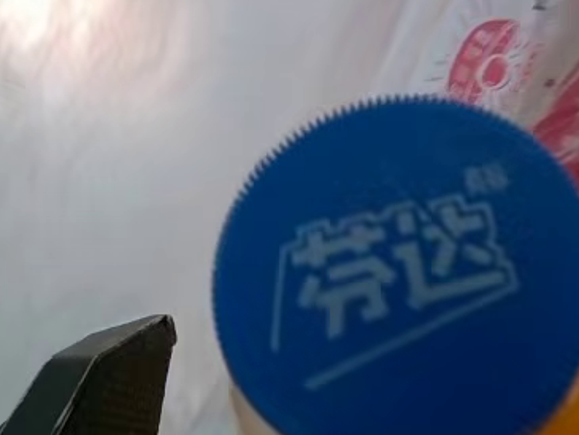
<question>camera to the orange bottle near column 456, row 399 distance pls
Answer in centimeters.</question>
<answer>About 5.6 centimeters</answer>
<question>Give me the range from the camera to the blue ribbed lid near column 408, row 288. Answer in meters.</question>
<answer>About 0.059 meters</answer>
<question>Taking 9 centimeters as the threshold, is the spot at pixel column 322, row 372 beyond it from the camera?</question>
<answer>No</answer>
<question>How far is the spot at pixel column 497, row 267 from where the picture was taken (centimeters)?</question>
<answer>About 5.9 centimeters</answer>
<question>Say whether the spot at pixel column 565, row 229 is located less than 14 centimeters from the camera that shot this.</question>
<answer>Yes</answer>
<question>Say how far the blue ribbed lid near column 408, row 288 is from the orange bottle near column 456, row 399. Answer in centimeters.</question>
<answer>About 1.1 centimeters</answer>
